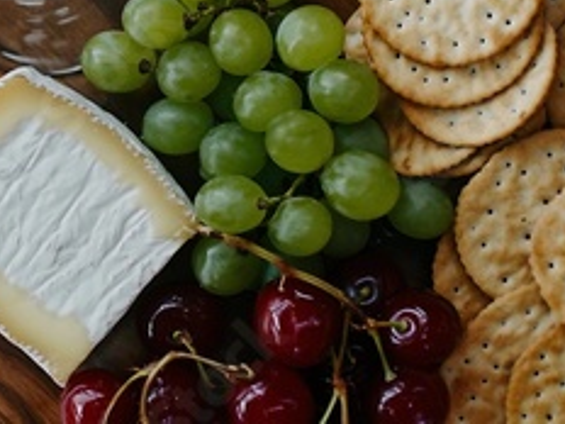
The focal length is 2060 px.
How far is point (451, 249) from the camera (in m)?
0.57
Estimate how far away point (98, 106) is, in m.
0.58
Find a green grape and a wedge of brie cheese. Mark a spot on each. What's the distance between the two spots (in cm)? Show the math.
Green grape: pixel (359, 183), depth ≈ 54.3 cm
Wedge of brie cheese: pixel (47, 218), depth ≈ 57.3 cm
Gap in the image plane ≈ 8.3 cm
Depth gap = 57.3 − 54.3 = 3.0 cm
Total distance = √(gap in the image plane² + depth gap²) = √(8.3² + 3.0²) = 8.8 cm
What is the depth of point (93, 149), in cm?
57.2
